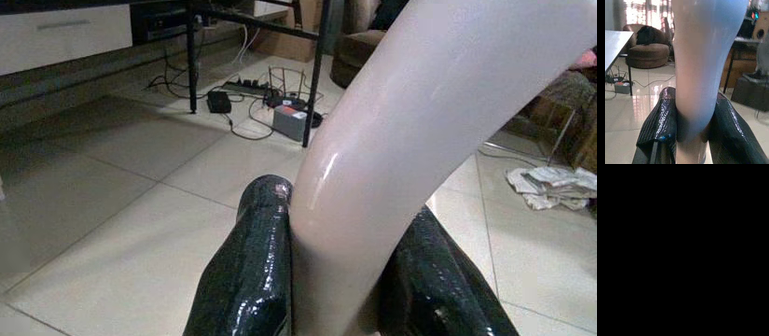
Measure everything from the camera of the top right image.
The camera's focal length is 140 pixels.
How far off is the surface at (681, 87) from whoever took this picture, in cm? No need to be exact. About 6 cm.
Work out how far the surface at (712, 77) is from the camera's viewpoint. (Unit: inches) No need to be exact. Around 2 in.
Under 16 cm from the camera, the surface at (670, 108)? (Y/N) Y
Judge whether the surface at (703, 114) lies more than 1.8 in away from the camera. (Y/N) Y
